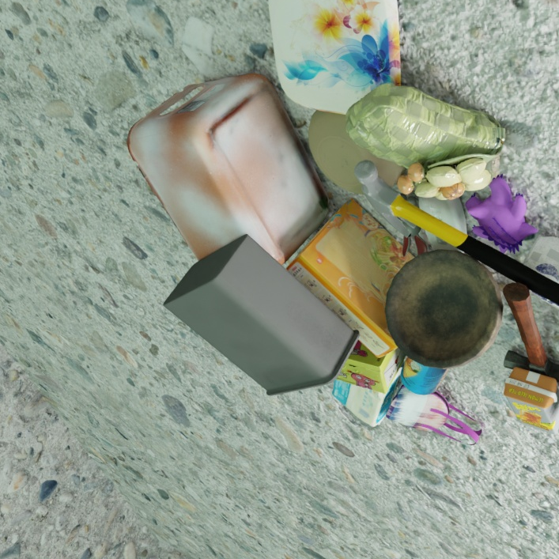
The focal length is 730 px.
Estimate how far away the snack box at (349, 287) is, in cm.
109.0
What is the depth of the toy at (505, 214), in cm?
92.8
